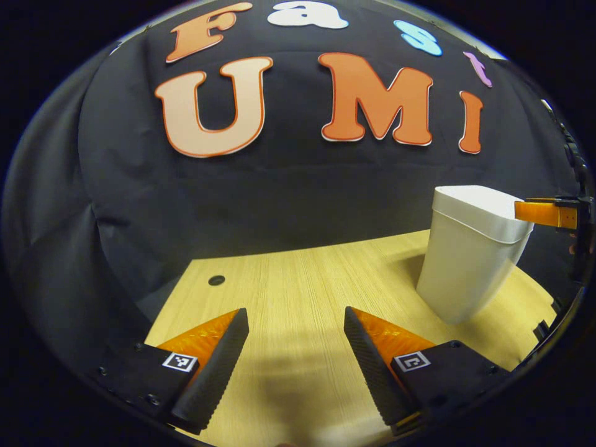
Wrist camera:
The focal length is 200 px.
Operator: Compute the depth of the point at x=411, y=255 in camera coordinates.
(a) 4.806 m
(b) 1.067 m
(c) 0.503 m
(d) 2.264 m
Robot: (c)
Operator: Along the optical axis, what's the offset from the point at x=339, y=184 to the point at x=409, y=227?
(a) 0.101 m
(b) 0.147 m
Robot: (a)
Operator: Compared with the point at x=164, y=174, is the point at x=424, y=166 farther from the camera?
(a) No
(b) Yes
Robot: (b)
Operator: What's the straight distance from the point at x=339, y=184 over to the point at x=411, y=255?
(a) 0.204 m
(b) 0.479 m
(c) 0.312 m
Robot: (c)
